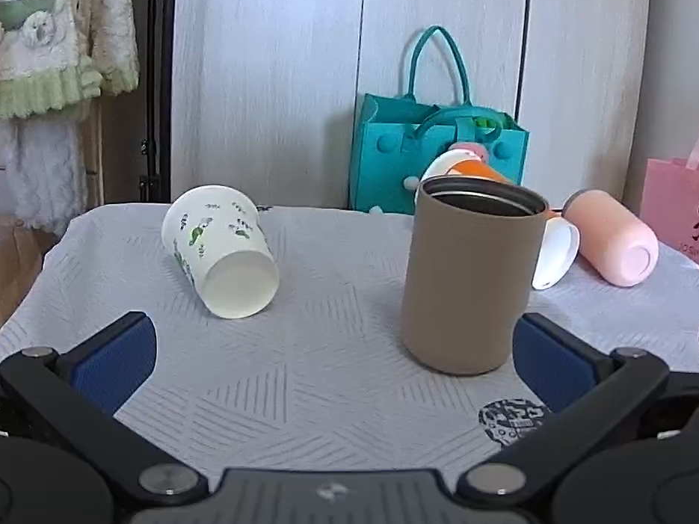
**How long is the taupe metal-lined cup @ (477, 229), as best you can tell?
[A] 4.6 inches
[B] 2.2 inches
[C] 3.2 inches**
[A] 4.6 inches

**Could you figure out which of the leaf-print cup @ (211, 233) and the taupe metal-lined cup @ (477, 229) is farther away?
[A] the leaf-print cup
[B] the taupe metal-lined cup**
[A] the leaf-print cup

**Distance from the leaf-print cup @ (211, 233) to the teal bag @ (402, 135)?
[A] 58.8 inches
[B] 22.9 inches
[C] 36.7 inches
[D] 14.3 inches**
[B] 22.9 inches

